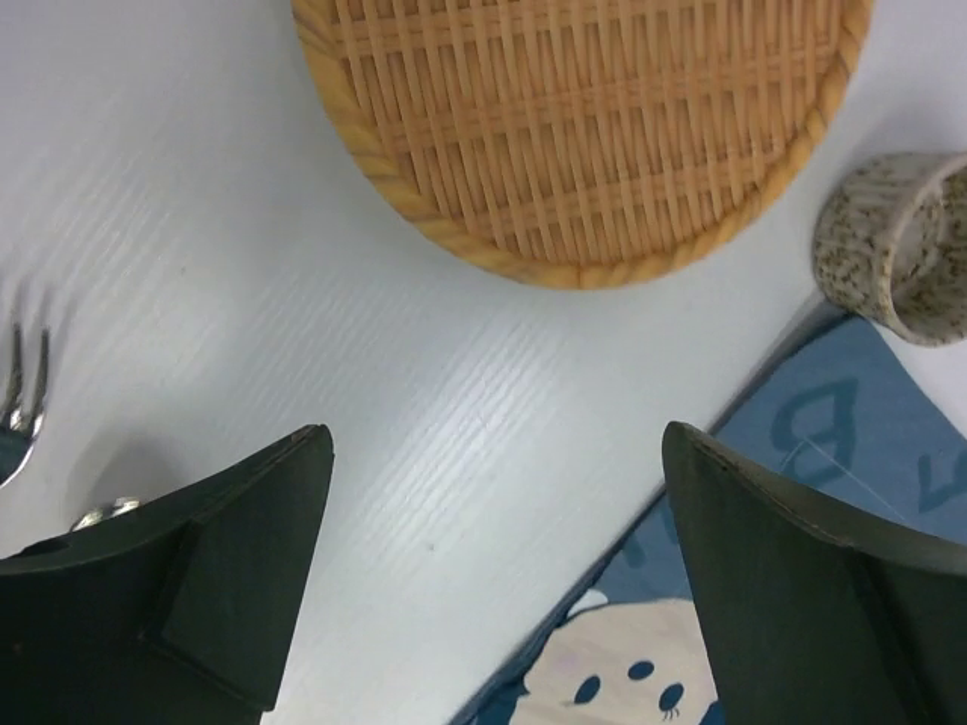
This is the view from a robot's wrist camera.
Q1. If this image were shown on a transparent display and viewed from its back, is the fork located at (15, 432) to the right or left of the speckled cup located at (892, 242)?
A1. right

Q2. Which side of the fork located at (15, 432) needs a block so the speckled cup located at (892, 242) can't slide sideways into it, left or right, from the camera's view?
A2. right

